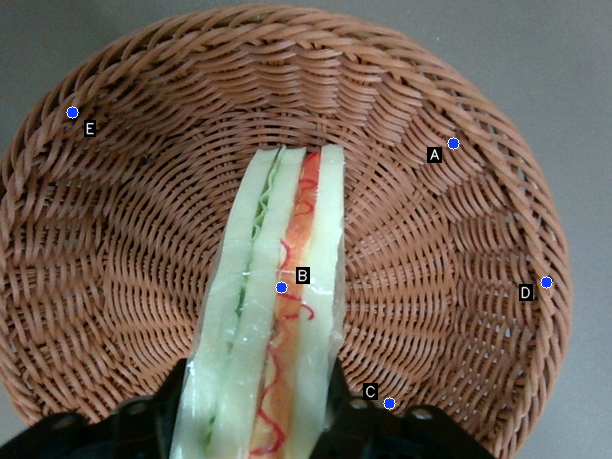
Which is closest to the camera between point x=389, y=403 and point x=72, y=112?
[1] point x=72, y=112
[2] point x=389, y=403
1
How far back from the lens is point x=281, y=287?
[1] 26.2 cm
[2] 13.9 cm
2
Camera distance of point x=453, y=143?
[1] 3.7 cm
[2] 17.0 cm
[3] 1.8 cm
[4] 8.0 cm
2
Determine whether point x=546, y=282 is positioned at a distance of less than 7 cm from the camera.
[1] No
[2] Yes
1
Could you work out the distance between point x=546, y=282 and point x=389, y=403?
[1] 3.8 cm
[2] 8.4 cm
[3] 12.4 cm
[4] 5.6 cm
3
